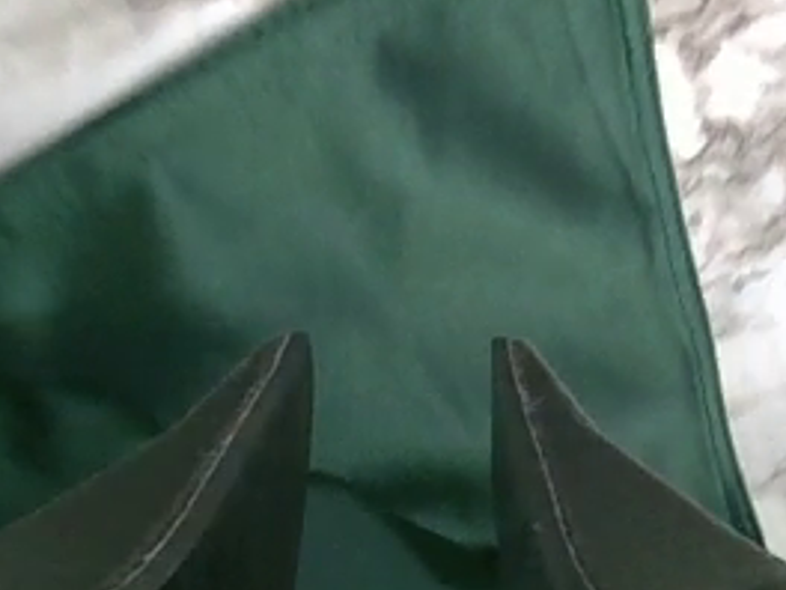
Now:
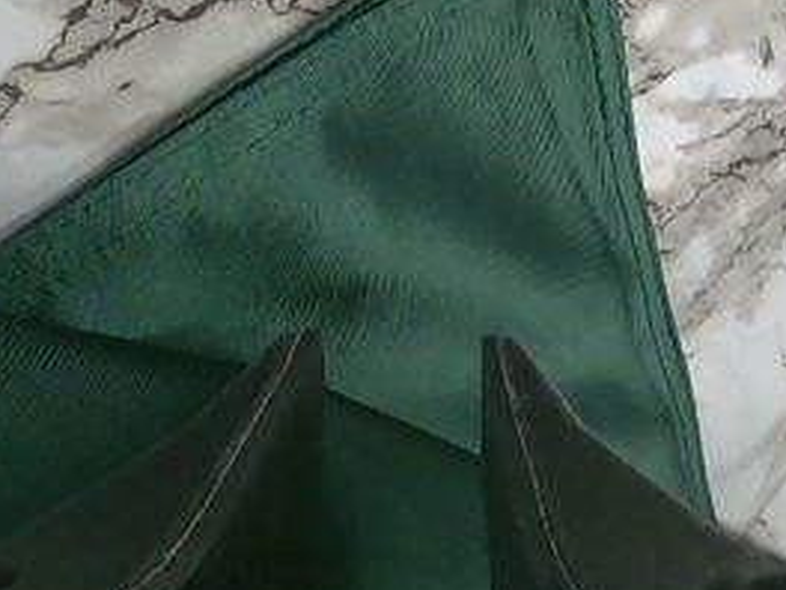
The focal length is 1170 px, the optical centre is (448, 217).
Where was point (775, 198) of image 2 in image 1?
out of view
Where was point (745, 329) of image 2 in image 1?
out of view
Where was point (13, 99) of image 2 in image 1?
out of view
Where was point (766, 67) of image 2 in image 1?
out of view
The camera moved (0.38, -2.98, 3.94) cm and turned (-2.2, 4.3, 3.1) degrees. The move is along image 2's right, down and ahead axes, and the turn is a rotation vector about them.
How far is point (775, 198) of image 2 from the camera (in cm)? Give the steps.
In image 1: out of view, so can't triangulate
Depth ~ 25.9 cm
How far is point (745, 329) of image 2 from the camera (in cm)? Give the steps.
In image 1: out of view, so can't triangulate
Depth ~ 26.0 cm
